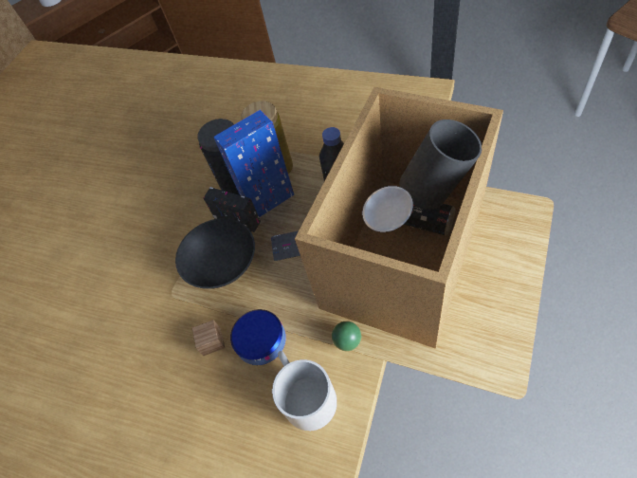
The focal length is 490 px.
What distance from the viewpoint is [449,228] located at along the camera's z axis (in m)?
0.848

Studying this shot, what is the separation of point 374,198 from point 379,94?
6.44 inches

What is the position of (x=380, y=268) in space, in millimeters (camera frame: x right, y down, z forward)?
(78, 37, 617)

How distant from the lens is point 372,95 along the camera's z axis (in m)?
0.770

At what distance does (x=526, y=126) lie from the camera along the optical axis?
219.4 cm

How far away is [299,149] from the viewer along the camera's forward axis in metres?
1.035

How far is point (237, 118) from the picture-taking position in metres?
1.114

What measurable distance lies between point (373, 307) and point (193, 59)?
861 millimetres

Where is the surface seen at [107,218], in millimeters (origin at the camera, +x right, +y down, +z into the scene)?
(-427, -41, 1008)

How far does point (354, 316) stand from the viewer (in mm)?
789

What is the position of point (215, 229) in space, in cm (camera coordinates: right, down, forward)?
(-19.0, -1.7, 91.9)

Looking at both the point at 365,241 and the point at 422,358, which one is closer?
the point at 422,358

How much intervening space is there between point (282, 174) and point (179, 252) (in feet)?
0.762

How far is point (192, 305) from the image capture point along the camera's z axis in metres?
0.871

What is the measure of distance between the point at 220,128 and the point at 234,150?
11.9 cm

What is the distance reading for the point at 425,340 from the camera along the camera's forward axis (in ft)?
2.474

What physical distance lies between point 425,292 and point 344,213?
21.1cm

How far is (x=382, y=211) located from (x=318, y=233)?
0.432 ft

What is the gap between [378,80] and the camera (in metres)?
1.114
